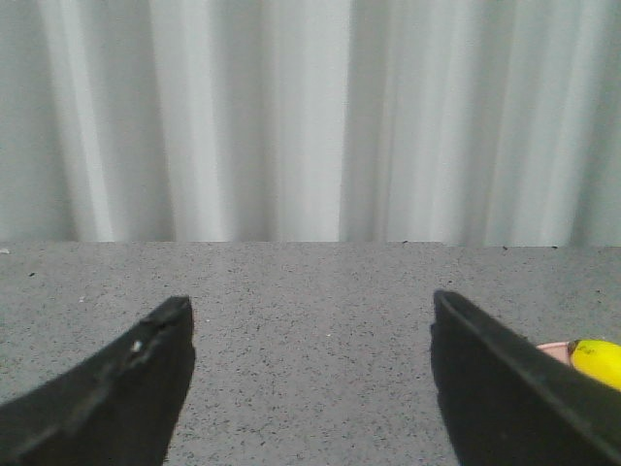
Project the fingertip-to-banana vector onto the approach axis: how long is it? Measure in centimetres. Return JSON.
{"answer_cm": 19.9}

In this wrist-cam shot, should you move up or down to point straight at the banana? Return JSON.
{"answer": "down"}

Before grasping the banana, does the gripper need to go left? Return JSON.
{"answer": false}

